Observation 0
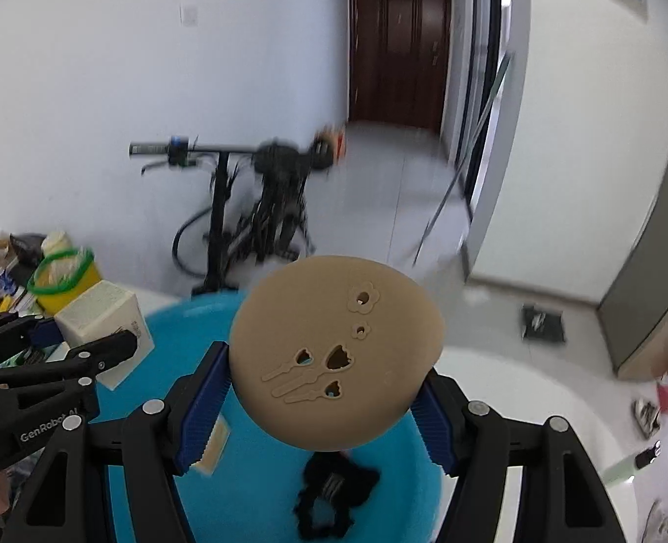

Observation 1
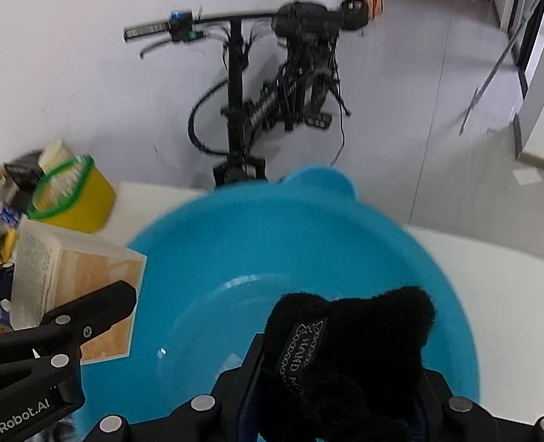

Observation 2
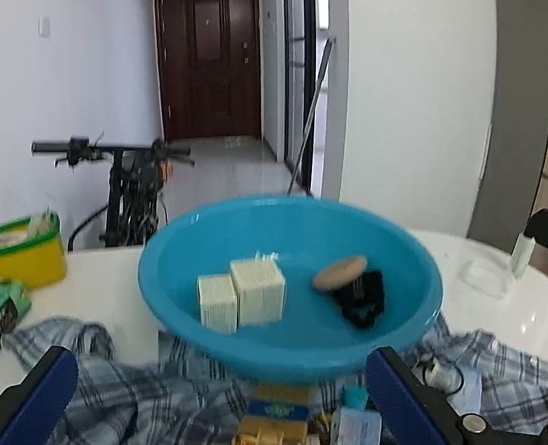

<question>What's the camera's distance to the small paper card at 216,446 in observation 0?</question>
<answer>0.254 m.</answer>
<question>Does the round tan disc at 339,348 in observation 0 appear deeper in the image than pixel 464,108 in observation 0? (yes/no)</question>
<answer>No.</answer>
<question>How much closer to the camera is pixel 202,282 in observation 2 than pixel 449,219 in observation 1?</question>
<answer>0.732 m.</answer>
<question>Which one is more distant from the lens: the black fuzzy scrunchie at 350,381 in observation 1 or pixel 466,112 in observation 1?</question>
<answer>Pixel 466,112 in observation 1.</answer>
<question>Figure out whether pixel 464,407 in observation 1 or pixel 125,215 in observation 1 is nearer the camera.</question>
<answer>Pixel 464,407 in observation 1.</answer>
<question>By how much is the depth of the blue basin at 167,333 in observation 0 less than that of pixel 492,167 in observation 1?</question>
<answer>0.911 m.</answer>
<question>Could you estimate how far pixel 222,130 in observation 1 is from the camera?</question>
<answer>1.278 m.</answer>
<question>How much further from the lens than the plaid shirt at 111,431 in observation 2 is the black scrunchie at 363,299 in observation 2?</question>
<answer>0.199 m.</answer>
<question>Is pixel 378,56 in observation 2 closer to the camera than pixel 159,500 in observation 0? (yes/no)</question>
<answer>No.</answer>
